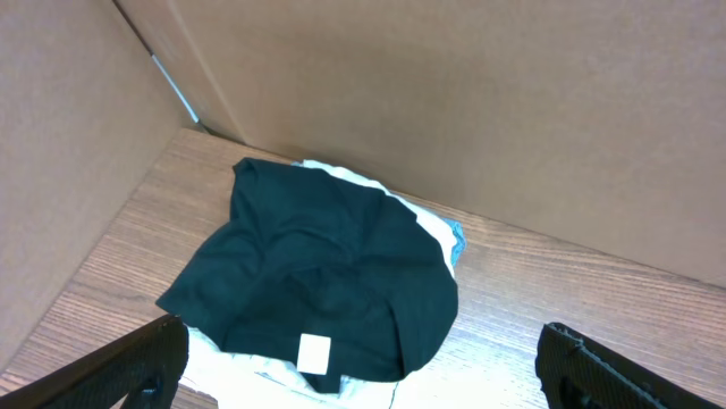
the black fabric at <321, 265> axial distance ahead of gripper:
24.2 centimeters
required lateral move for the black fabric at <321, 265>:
left
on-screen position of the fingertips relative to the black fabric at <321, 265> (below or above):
below
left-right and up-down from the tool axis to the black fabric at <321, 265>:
left 4.3 centimeters, then down 14.9 centimeters
